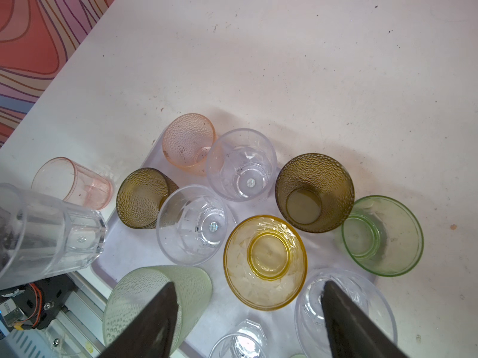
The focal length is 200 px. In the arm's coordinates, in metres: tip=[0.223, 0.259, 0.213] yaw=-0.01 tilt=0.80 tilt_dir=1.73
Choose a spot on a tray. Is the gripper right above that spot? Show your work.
Tray: at (131, 251)
Where the gripper would land: (268, 264)
Offset right in the image ≈ -0.218 m
Offset up in the image ≈ 0.017 m
Image right, in the arm's axes = (cos(yaw), sin(yaw)) = (cos(-0.01), sin(-0.01)) = (1.000, -0.010)
Image up, in the arm's axes = (-sin(yaw), cos(yaw)) = (0.010, 1.000)
Move = offset right · image right + offset up · image up = -0.218 · (1.000, -0.010) + 0.017 · (0.010, 1.000) = (-0.218, 0.019) m
Target = tip + move = (0.223, 0.259) + (-0.218, 0.019) = (0.005, 0.278) m
Length of the move = √((-0.218)² + 0.019²) = 0.219 m
Lined up (within 0.02 m)? 0.219 ≥ 0.02, so no
